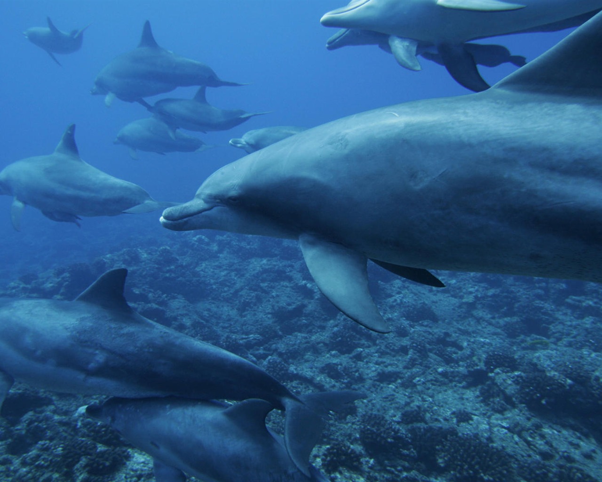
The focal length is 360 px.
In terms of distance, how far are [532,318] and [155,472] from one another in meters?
9.94

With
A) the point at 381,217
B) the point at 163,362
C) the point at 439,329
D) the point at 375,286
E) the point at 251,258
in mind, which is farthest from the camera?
the point at 251,258

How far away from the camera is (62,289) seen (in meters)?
12.0

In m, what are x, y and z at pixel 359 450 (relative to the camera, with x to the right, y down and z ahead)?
(0.84, 3.03, 5.25)

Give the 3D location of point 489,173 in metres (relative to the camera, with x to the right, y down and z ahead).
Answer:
(1.04, -0.37, 2.00)

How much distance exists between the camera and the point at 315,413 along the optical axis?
3930mm

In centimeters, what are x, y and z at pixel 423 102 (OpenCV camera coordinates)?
(86, -98, 256)

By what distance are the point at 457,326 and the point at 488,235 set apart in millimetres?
8754

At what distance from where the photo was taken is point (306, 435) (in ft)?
11.8

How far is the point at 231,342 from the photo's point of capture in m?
8.48

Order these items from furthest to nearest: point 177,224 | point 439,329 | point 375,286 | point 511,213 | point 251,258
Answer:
point 251,258
point 375,286
point 439,329
point 177,224
point 511,213

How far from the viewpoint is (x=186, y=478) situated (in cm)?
443

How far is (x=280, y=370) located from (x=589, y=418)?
5549 millimetres

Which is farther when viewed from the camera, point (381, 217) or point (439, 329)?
point (439, 329)

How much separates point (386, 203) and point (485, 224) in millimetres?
573

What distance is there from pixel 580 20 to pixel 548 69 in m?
3.89

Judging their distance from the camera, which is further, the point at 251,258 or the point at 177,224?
the point at 251,258

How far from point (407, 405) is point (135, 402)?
460 centimetres

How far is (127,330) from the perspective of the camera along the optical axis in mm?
4223

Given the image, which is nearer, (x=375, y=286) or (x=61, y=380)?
(x=61, y=380)

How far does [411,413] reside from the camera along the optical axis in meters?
6.16

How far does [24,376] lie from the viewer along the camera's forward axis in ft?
14.6

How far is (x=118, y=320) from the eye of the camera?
4340mm
